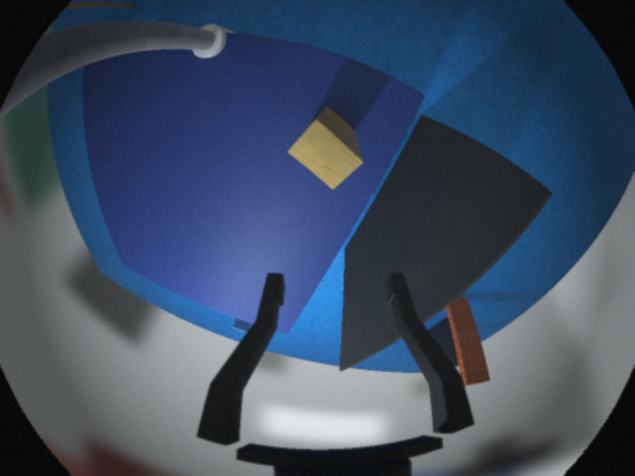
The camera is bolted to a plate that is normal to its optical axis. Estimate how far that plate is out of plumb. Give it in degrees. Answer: Approx. 50 deg.
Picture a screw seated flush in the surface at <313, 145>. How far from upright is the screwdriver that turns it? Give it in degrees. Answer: Approx. 0 deg.
